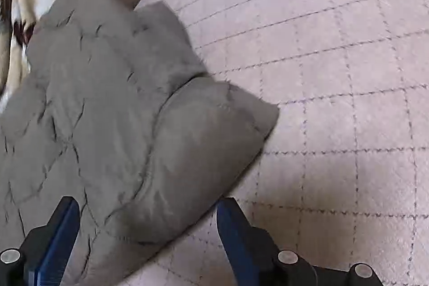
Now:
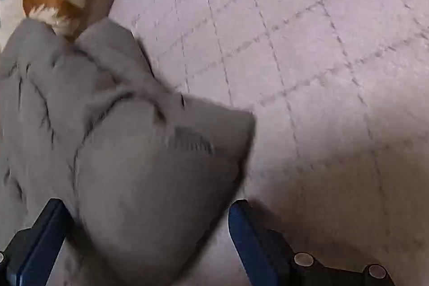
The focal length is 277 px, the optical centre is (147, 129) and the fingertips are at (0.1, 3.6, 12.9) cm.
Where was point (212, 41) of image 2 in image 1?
[252, 47]
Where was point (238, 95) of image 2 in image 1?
[267, 93]
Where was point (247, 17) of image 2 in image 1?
[286, 38]
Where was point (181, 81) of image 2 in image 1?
[220, 70]
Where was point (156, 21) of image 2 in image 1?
[202, 16]
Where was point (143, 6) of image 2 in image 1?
out of view
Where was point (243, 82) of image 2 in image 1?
[274, 85]
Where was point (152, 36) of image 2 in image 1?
[196, 27]
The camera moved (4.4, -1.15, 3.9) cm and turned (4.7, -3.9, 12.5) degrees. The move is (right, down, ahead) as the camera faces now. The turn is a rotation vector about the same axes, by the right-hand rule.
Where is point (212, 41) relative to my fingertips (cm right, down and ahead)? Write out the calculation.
In image 1: (252, 47)
Lens distortion: too large to triangulate
Depth ≈ 16.3 cm
Right of the camera ≈ 4.0 cm
Down from the camera ≈ -5.5 cm
From the fingertips = (right, down, depth) - fingertips = (4.0, -5.5, 16.3) - (0.1, 3.6, 12.9) = (3.9, -9.1, 3.4) cm
Is that point where the fingertips would close? no
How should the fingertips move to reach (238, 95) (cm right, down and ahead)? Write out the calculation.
In image 1: (267, 93)
Lens distortion: too large to triangulate
Depth ≈ 13.7 cm
Right of the camera ≈ 4.7 cm
Down from the camera ≈ -1.7 cm
From the fingertips = (right, down, depth) - fingertips = (4.7, -1.7, 13.7) - (0.1, 3.6, 12.9) = (4.6, -5.3, 0.8) cm
Is that point where the fingertips would close? no
